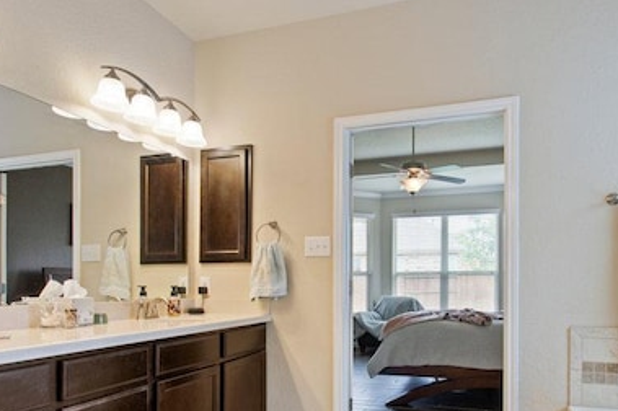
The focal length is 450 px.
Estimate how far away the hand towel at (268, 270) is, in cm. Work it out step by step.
Endpoints: (269, 242), (268, 298)
Actual size: about 34.3 cm
Size in the image = sqrt((269 - 268)^2 + (298 - 242)^2) = 56 px
Depth = focal length * actual size / size in the image = 450 * 34.3 / 56 = 275.6 cm
